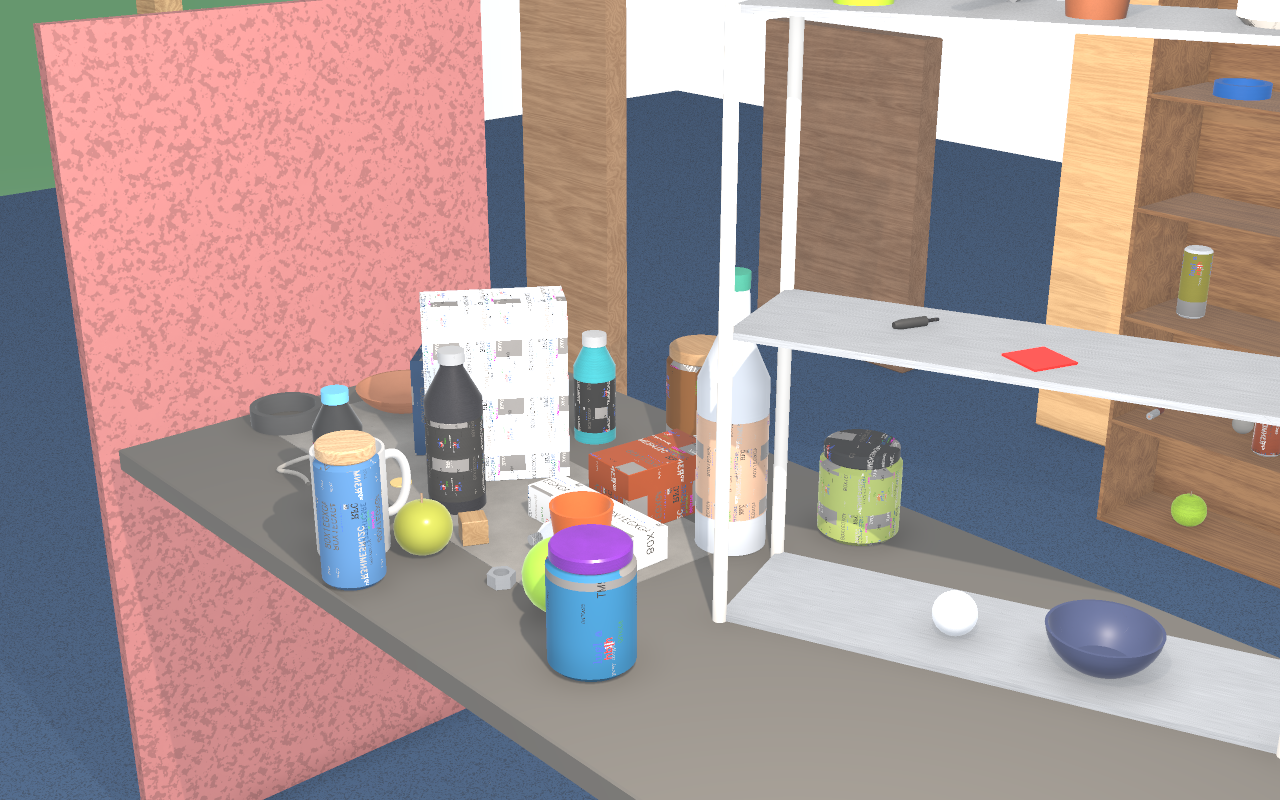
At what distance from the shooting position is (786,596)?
151.9 cm

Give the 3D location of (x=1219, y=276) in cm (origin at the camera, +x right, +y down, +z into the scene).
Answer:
(113.4, -24.2, 299.4)

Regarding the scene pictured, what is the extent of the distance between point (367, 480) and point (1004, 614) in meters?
0.636

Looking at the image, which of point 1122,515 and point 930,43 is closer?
point 1122,515

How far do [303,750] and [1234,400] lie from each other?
59.44 inches

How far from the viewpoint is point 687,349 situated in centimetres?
183.7

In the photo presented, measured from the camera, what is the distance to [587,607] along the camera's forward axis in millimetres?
1349

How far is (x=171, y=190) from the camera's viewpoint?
188.0cm

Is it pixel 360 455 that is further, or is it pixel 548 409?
pixel 548 409

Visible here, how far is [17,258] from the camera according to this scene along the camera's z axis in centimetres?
491.0

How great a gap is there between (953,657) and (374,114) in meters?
1.096

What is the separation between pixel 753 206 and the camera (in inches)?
219.08

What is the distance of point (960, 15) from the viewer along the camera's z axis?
121.0cm

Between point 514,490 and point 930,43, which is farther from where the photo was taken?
point 930,43

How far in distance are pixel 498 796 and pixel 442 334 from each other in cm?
83.5

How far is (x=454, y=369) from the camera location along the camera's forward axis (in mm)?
1667

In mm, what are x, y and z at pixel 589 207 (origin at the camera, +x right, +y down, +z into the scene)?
(-104, -395, 3134)
